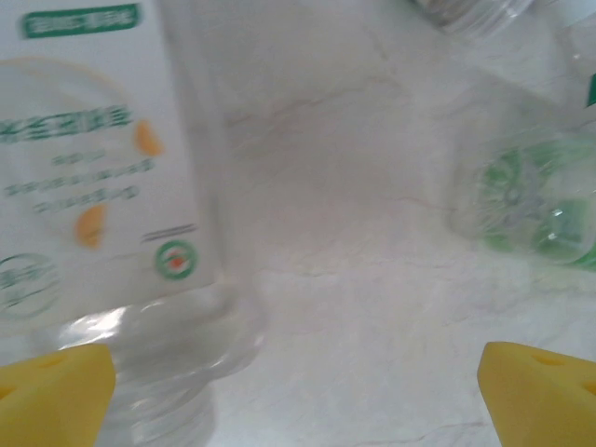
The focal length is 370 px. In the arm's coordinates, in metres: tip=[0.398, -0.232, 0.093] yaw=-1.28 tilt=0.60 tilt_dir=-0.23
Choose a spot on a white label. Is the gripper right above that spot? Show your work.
White label: pixel (102, 228)
Where the gripper would land: (242, 314)
Error right in the picture ~ -0.048 m
Error up in the picture ~ 0.035 m
Picture right, in the arm's axes = (cos(yaw), sin(yaw)) = (cos(-1.28), sin(-1.28)) = (0.287, -0.958)
Picture up, in the arm's axes = (-sin(yaw), cos(yaw)) = (0.958, 0.287)
Move = error right * picture right + error up * picture up = -0.048 * (0.287, -0.958) + 0.035 * (0.958, 0.287) = (0.020, 0.056) m
Target = tip + move = (0.398, -0.232) + (0.020, 0.056) = (0.418, -0.176) m
Distance to move = sqrt(0.020**2 + 0.056**2) = 0.059 m
Lined up (within 0.02 m)? 0.059 >= 0.02, so no
